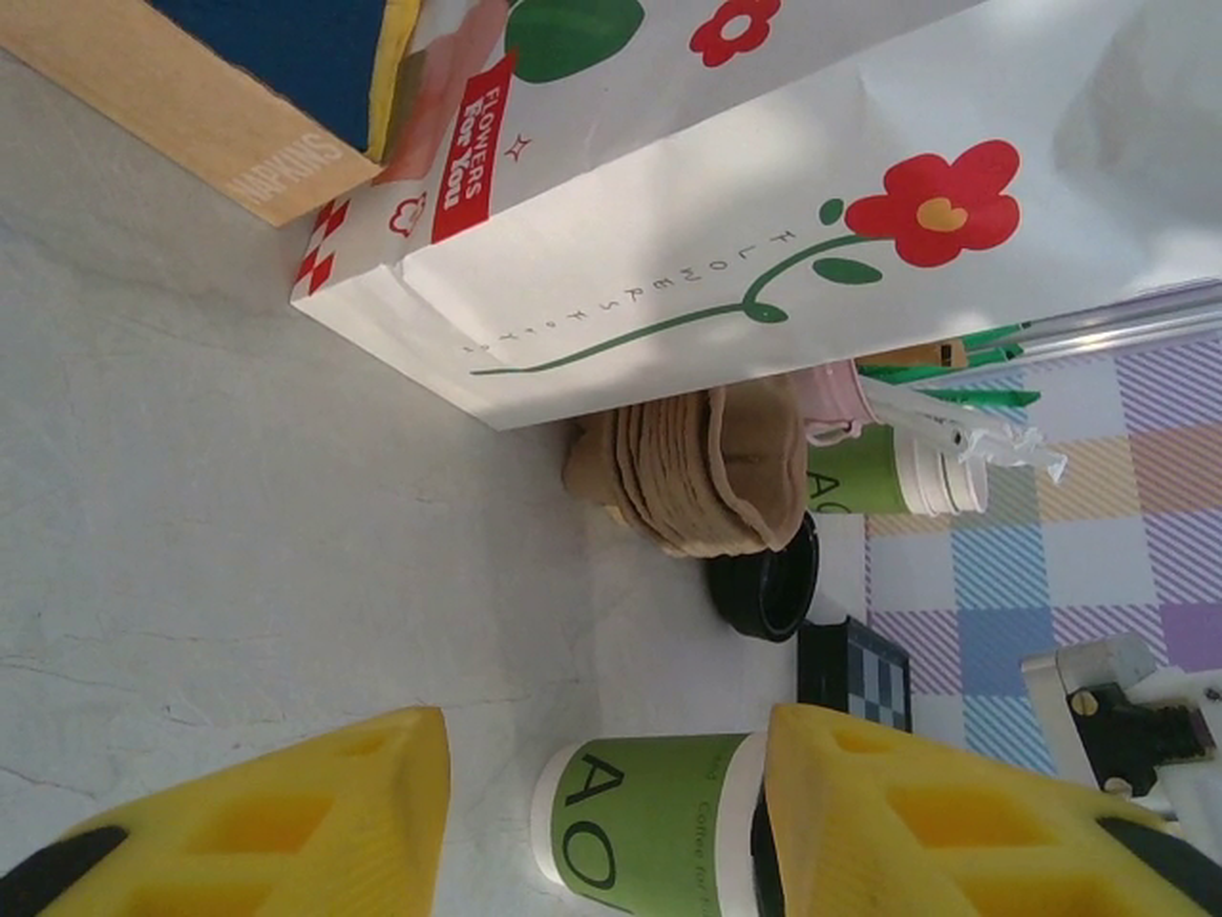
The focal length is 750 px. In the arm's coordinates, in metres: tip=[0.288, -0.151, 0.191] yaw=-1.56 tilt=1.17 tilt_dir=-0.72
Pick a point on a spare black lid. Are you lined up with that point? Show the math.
Spare black lid: pixel (768, 583)
Where the gripper would land if lowered straight down: (14, 724)
Offset right in the image ≈ 0.407 m
Offset up in the image ≈ 0.077 m
Image right, in the arm's axes = (cos(yaw), sin(yaw)) = (cos(-1.56), sin(-1.56)) = (0.011, -1.000)
Image up, in the arm's axes = (-sin(yaw), cos(yaw)) = (1.000, 0.011)
Move = offset right · image right + offset up · image up = 0.407 · (0.011, -1.000) + 0.077 · (1.000, 0.011) = (0.081, -0.406) m
Target = tip + move = (0.288, -0.151) + (0.081, -0.406) = (0.369, -0.557) m
Distance to move = √(0.081² + (-0.406)²) = 0.414 m
Lined up (within 0.02 m)? 0.414 ≥ 0.02, so no
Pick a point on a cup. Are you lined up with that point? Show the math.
Cup: pixel (640, 831)
Where the gripper would land if lowered straight down: (14, 724)
Offset right in the image ≈ 0.177 m
Offset up in the image ≈ -0.042 m
Image right, in the arm's axes = (cos(yaw), sin(yaw)) = (cos(-1.56), sin(-1.56)) = (0.011, -1.000)
Image up, in the arm's axes = (-sin(yaw), cos(yaw)) = (1.000, 0.011)
Move = offset right · image right + offset up · image up = 0.177 · (0.011, -1.000) + (-0.042) · (1.000, 0.011) = (-0.040, -0.177) m
Target = tip + move = (0.288, -0.151) + (-0.040, -0.177) = (0.248, -0.328) m
Distance to move = √((-0.040)² + (-0.177)²) = 0.181 m
Lined up (within 0.02 m)? 0.181 ≥ 0.02, so no
